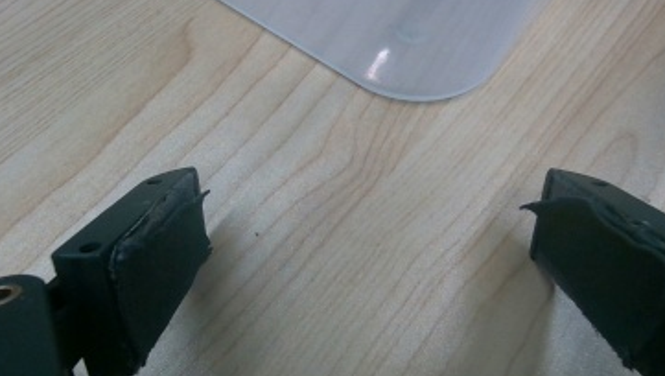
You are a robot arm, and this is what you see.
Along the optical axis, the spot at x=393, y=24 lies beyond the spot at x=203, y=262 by three centimetres.
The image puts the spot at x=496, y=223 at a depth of ten centimetres.
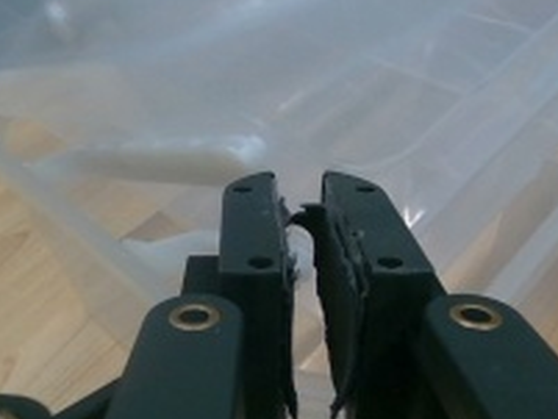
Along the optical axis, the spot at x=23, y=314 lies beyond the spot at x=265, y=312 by nineteen centimetres.
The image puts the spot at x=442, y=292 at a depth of eight centimetres.
